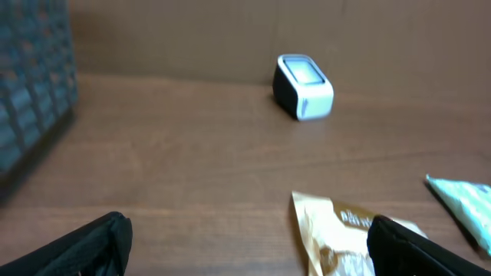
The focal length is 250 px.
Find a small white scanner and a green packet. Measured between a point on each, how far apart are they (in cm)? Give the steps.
Small white scanner: pixel (302, 87), depth ~ 46.3 cm
Green packet: pixel (466, 195), depth ~ 32.6 cm
Offset in the image plane ~ 25.3 cm
Depth offset = 46.3 - 32.6 = 13.7 cm
Straight-line distance = sqrt(offset in the image plane**2 + depth offset**2) = sqrt(25.3**2 + 13.7**2) = 28.8 cm
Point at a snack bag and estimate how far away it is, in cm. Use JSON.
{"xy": [334, 222], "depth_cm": 25.5}
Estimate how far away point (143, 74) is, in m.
0.575
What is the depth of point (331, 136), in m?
0.451
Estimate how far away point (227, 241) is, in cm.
25.4
